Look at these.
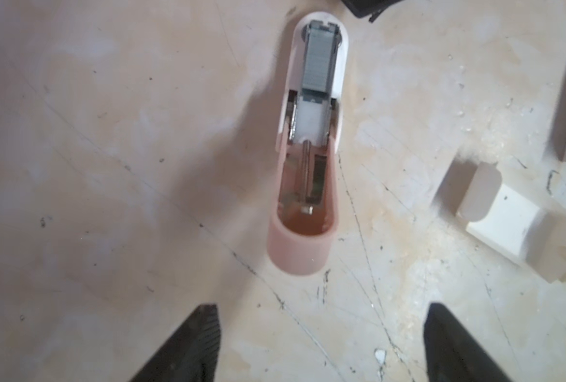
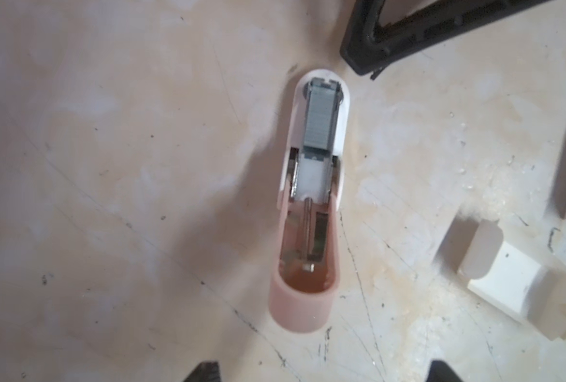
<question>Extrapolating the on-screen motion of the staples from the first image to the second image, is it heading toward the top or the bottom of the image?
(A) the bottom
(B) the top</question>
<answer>A</answer>
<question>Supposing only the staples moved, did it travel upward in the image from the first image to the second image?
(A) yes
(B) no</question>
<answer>B</answer>
